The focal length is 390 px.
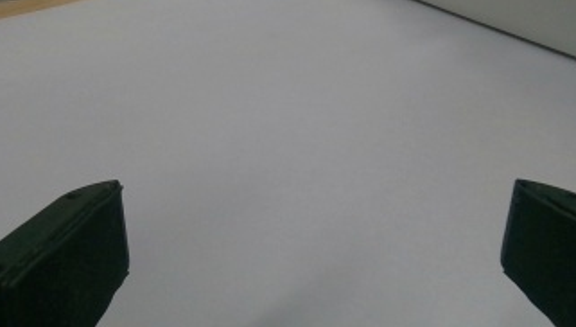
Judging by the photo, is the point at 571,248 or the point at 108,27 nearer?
the point at 571,248

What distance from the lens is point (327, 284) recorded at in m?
0.16

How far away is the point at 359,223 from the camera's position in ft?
0.60

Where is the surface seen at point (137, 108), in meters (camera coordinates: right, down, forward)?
(-0.094, -0.034, 0.237)

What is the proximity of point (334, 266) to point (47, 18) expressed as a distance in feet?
1.07

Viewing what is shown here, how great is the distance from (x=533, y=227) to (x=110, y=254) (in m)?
0.09

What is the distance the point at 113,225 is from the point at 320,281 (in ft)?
0.32

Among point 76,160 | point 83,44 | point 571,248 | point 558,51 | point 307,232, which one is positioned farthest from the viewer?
point 558,51

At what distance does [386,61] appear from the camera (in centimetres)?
30.3

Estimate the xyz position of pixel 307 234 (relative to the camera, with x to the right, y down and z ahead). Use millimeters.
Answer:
(9, 32, 177)

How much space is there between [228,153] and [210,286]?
8.0 cm

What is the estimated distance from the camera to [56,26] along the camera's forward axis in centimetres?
31.6

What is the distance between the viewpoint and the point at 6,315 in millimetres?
53

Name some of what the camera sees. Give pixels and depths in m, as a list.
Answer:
- tray (521, 0): 0.333 m

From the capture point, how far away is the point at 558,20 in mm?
323

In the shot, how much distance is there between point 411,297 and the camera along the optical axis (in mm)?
157

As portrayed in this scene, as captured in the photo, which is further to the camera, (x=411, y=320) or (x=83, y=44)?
(x=83, y=44)

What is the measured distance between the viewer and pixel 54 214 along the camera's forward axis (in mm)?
72
